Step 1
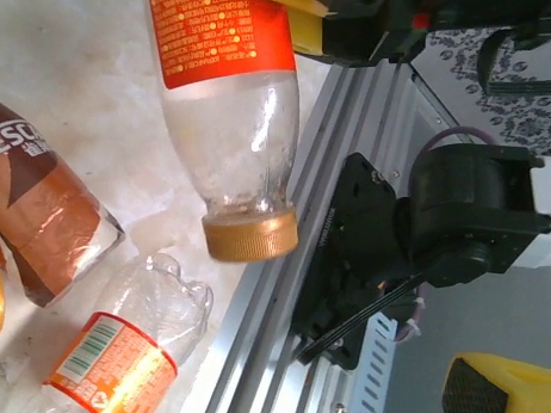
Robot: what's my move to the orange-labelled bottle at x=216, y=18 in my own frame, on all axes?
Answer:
0.1cm to the right, 5.7cm up, 10.9cm forward
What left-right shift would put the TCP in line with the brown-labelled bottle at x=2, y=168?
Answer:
9.1cm to the left
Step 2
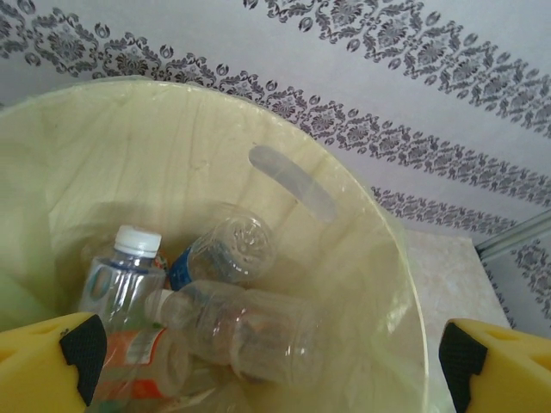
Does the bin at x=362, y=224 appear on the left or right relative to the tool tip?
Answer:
right
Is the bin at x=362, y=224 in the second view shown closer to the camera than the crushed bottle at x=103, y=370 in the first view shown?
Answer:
no
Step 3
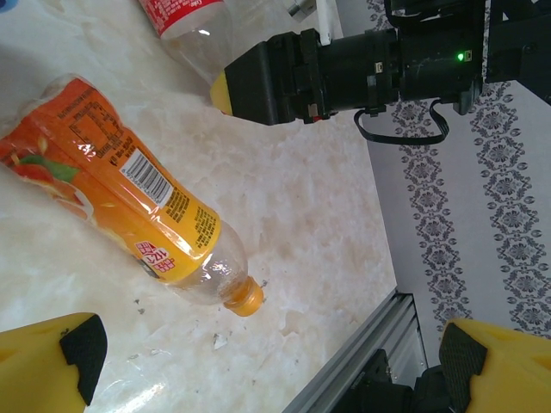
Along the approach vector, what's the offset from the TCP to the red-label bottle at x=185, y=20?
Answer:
22.4cm
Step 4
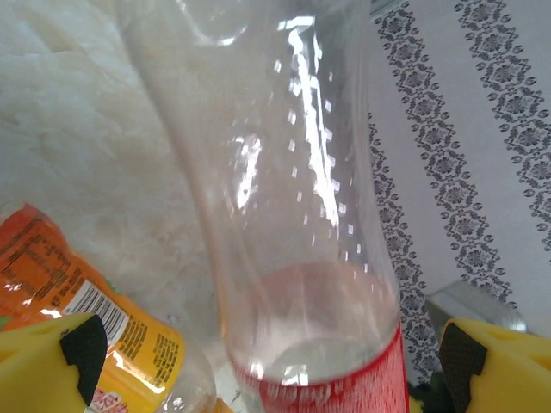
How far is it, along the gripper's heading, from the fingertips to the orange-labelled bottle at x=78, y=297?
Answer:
5.9cm
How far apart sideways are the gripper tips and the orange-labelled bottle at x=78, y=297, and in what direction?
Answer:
9.5cm to the left
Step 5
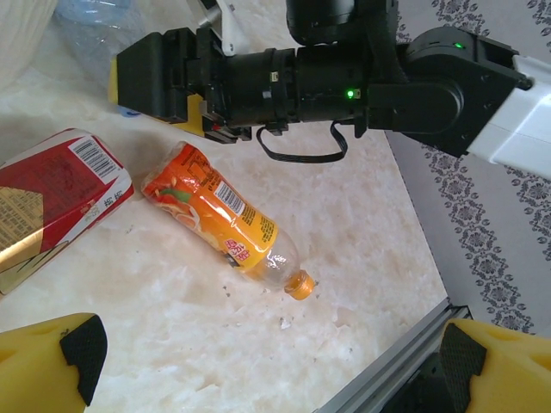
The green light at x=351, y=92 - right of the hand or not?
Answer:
yes
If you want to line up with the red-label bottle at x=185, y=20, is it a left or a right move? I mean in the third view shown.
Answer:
left
